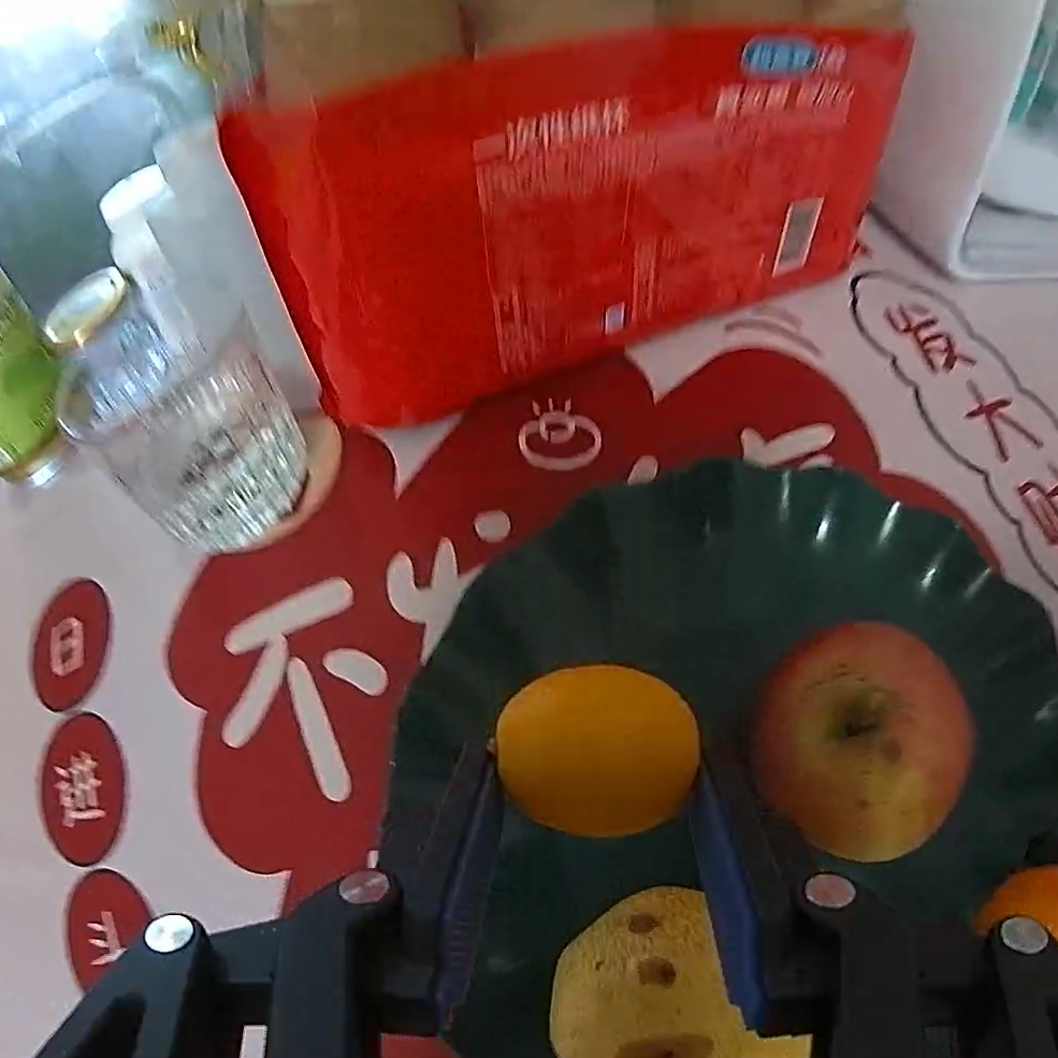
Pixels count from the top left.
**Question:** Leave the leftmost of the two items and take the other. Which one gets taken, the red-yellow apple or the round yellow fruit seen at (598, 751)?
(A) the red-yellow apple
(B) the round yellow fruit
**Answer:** A

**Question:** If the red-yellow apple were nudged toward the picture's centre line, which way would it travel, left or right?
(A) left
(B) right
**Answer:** A

